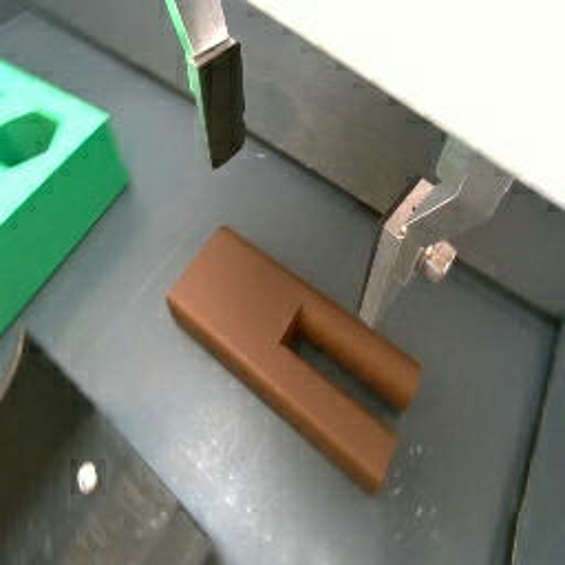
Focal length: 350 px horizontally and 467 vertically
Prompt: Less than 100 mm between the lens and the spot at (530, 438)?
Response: No

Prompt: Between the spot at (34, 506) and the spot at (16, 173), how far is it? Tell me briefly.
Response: Close to 164 mm.

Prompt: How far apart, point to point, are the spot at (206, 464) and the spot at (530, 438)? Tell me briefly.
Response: approx 189 mm

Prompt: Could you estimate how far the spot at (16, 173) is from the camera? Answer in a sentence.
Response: I'd estimate 235 mm.

